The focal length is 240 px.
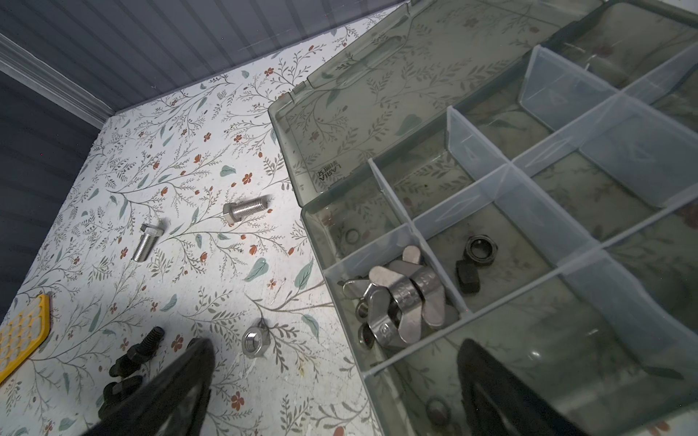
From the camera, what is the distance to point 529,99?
0.21 metres

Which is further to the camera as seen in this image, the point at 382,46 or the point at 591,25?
the point at 382,46

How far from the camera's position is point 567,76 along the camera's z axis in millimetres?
172

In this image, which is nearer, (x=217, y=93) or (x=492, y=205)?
(x=492, y=205)

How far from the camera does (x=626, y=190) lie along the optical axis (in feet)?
0.58

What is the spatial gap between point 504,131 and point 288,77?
0.31m

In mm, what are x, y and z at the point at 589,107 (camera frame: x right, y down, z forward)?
(176, -68, 169)

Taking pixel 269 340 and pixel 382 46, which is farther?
pixel 382 46

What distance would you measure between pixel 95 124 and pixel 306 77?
0.67 meters

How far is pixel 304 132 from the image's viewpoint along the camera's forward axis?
32.7 cm

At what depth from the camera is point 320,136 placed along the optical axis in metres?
0.31

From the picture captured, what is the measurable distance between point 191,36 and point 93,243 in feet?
1.29

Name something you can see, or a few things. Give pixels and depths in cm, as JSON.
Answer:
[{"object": "organizer case", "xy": [377, 98], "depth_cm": 30.0}]

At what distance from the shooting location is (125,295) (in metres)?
0.34

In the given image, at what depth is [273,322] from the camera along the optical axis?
0.24 meters

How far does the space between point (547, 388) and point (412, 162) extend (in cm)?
18.0

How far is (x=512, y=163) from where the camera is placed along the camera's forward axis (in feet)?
0.52

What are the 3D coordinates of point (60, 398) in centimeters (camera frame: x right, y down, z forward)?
(-35.7, 22.7, 31.6)
